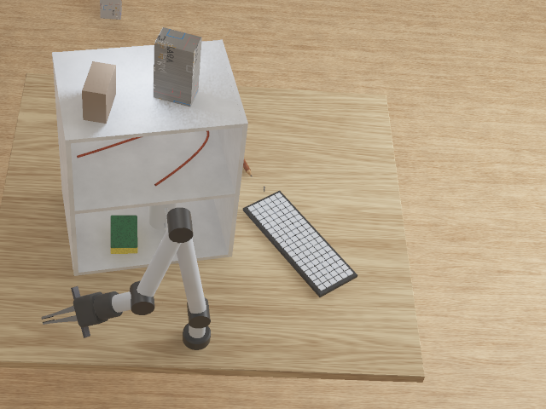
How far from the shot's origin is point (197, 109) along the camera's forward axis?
2.472 meters

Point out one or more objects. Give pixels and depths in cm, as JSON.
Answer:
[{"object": "box", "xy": [99, 92], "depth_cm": 234.2}]

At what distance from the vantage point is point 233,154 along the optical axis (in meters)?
2.610

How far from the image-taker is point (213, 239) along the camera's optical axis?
2.859 metres

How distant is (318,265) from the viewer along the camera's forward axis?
283.0 cm

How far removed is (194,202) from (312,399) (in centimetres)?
80.8

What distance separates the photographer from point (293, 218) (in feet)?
9.615

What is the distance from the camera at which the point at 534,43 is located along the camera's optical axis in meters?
4.618

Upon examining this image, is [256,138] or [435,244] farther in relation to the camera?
[435,244]

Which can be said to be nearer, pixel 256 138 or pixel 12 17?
pixel 256 138

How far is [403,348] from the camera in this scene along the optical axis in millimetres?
2701

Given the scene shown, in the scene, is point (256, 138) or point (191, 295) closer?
point (191, 295)

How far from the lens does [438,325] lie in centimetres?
355.5

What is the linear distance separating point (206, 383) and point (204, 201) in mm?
684

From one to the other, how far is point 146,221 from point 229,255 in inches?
9.97

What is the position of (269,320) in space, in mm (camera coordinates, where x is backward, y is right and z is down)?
(-2715, -10, 303)

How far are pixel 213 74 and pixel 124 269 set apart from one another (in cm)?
59.2

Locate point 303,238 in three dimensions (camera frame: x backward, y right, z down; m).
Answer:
(-2.892, 0.084, 0.093)
